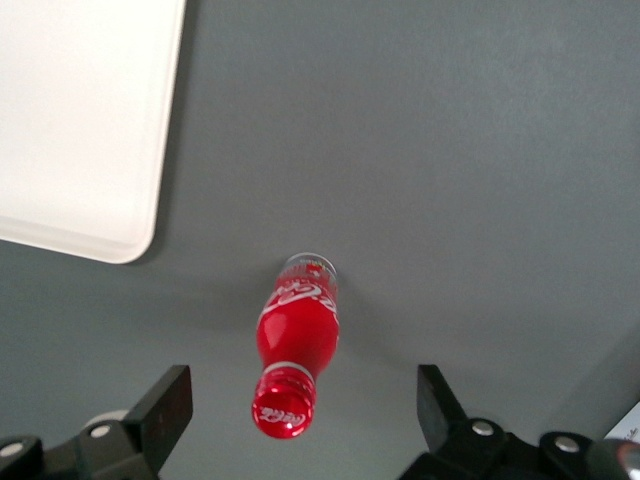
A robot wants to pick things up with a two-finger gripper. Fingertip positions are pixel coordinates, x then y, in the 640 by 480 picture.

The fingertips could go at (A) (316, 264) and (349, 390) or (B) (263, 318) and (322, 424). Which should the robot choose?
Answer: B

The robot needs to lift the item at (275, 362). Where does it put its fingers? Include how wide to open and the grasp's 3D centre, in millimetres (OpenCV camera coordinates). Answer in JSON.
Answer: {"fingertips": [[240, 385], [336, 360]], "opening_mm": 50, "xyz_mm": [-18, 67, 193]}

